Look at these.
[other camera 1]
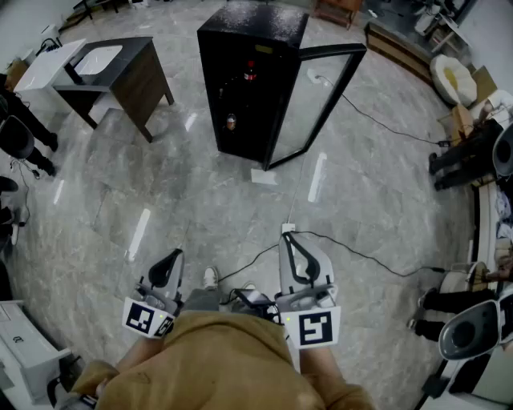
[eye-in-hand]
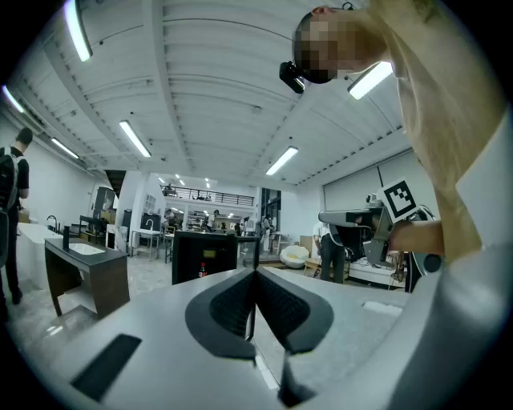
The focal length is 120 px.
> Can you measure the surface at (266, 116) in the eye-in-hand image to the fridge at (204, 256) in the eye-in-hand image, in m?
2.06 m
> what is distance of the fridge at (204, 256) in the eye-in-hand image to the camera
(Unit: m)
0.78 m
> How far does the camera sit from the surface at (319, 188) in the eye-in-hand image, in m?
3.25 m
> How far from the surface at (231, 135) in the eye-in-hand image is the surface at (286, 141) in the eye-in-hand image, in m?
1.09 m
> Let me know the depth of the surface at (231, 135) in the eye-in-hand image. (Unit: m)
2.16 m
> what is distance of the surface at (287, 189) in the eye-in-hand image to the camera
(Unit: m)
4.28 m
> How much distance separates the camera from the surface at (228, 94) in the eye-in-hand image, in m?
1.31 m
